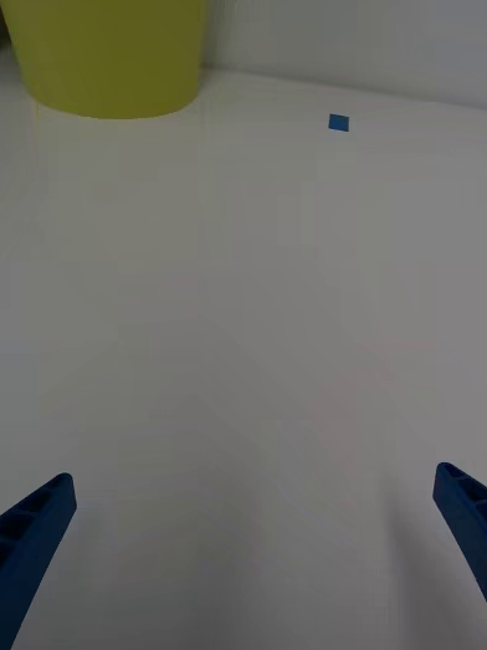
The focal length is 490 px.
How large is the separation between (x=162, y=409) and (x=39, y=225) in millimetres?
158

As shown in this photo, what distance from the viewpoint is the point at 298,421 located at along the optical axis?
0.21 meters

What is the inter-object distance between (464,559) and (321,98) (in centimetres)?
46.7

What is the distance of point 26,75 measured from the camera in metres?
0.42

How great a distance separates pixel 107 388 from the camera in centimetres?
21.2

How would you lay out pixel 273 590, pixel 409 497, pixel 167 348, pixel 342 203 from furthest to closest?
pixel 342 203 > pixel 167 348 > pixel 409 497 > pixel 273 590

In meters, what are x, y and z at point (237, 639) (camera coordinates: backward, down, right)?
(-0.146, 0.097, -0.002)

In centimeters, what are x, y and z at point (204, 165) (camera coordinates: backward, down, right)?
(-37.5, -12.0, -2.9)

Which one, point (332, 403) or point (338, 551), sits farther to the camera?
point (332, 403)

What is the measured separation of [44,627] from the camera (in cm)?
14.4

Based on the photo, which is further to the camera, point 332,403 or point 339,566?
point 332,403

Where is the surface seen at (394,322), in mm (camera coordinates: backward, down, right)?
(-263, -1, 82)

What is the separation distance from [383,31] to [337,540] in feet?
1.70

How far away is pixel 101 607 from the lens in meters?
0.15

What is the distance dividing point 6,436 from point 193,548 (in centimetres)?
8.6

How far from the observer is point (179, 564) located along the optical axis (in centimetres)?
16.1

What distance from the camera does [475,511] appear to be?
11.8 cm

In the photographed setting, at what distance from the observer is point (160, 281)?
0.27 meters

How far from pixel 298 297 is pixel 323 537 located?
0.440ft

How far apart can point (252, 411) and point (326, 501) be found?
0.05m

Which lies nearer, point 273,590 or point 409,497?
point 273,590

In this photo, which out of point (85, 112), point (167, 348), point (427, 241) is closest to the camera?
point (167, 348)

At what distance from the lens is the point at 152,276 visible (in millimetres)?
271
